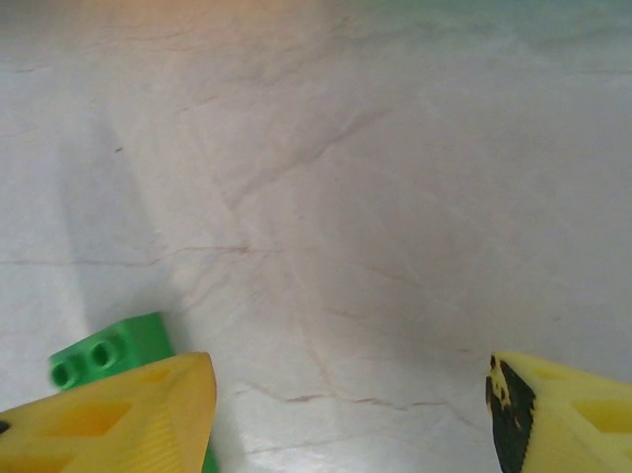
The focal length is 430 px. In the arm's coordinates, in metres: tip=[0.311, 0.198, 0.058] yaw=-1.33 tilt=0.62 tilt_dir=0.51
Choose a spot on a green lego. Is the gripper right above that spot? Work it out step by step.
Green lego: at (136, 341)
Going straight down, the gripper lands at: (376, 341)
Gap right in the image ≈ -0.079 m
Gap up in the image ≈ 0.000 m
Image right, in the arm's axes = (cos(yaw), sin(yaw)) = (cos(-1.33), sin(-1.33)) = (0.238, -0.971)
Image up, in the arm's axes = (-sin(yaw), cos(yaw)) = (0.971, 0.238)
Move = gap right * image right + gap up * image up = -0.079 * (0.238, -0.971) + 0.000 * (0.971, 0.238) = (-0.019, 0.077) m
Target = tip + move = (0.311, 0.198) + (-0.019, 0.077) = (0.292, 0.275) m
Length of the move = sqrt((-0.019)^2 + 0.077^2) = 0.079 m
Lined up (within 0.02 m)? 0.079 >= 0.02, so no
